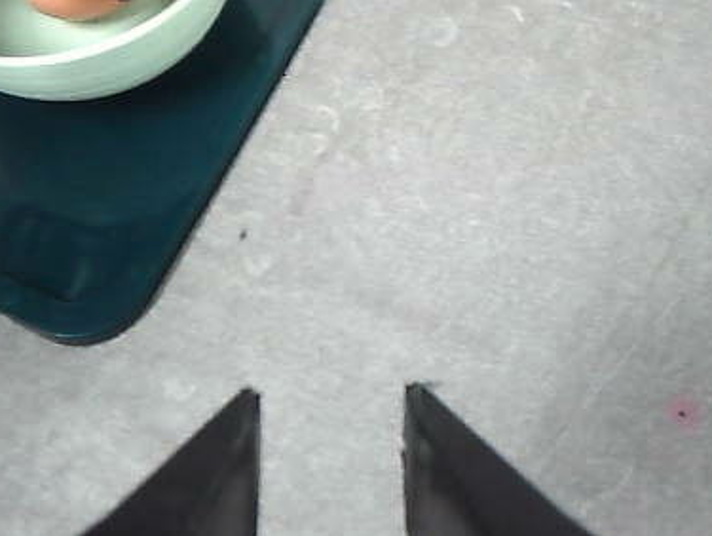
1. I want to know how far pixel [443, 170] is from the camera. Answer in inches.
13in.
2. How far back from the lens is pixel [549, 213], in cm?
31cm.
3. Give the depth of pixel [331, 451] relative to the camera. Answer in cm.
28cm.
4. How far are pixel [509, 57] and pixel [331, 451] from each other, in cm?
17cm.
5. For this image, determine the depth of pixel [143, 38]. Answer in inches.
11in.
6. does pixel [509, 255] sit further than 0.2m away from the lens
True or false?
True.
